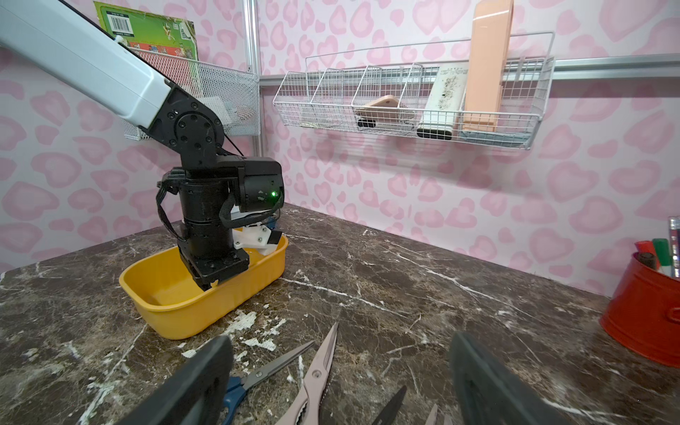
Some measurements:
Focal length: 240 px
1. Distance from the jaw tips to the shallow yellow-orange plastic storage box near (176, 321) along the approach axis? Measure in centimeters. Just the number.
15.5
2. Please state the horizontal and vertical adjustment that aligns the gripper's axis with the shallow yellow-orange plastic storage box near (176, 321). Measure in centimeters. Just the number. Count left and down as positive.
[21.3, 17.0]
